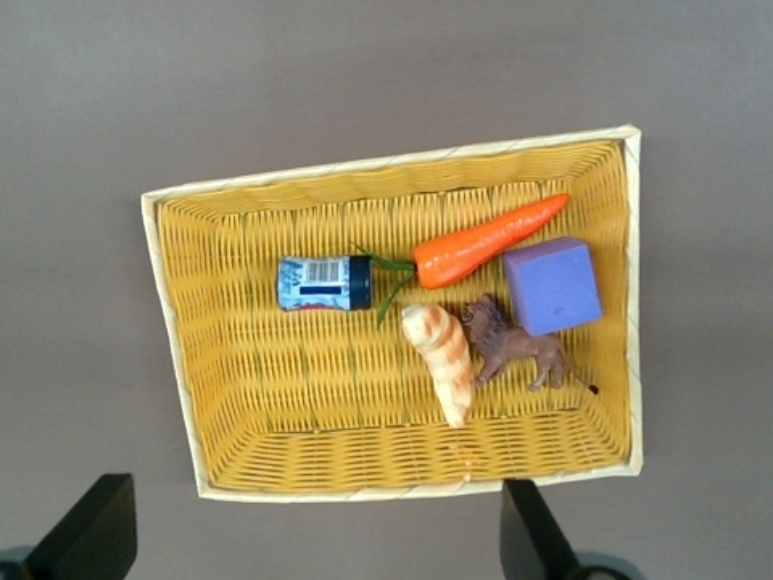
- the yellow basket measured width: 38.2 centimeters
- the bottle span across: 4.2 centimeters
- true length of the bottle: 7.9 centimeters
